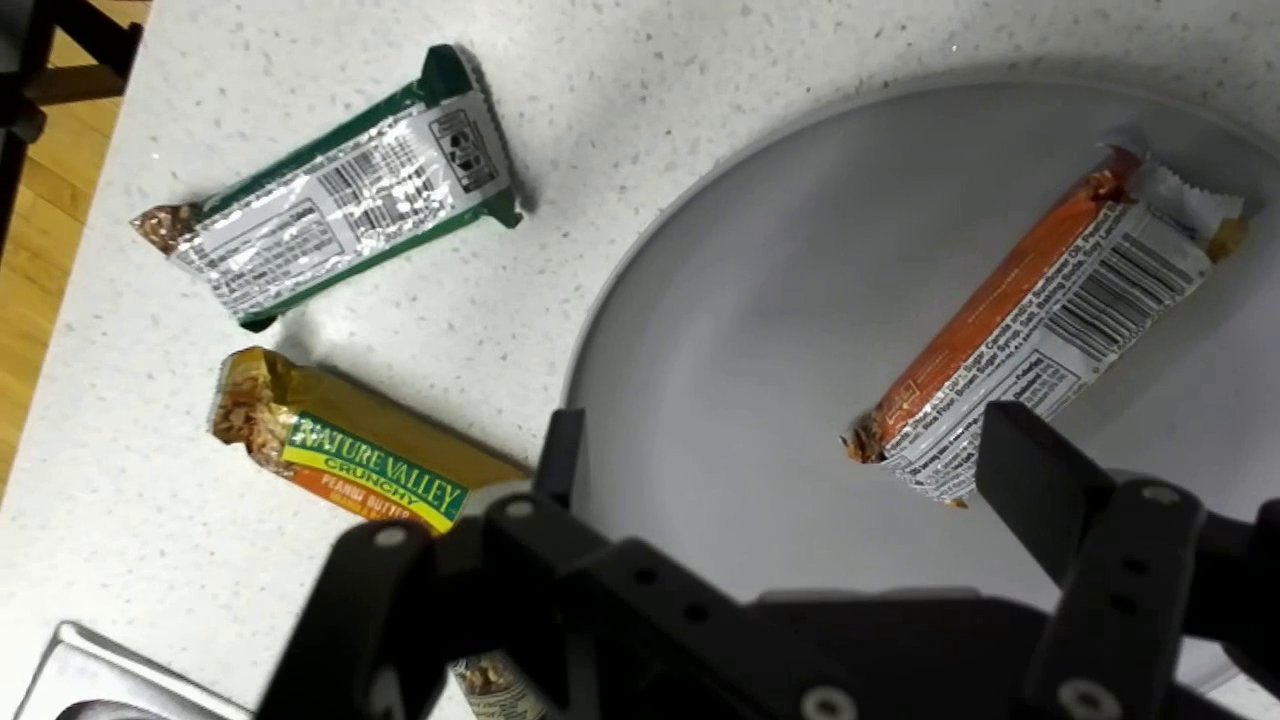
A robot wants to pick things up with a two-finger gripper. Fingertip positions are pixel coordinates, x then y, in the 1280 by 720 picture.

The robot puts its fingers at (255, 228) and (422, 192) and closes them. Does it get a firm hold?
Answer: No

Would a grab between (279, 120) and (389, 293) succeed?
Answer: Yes

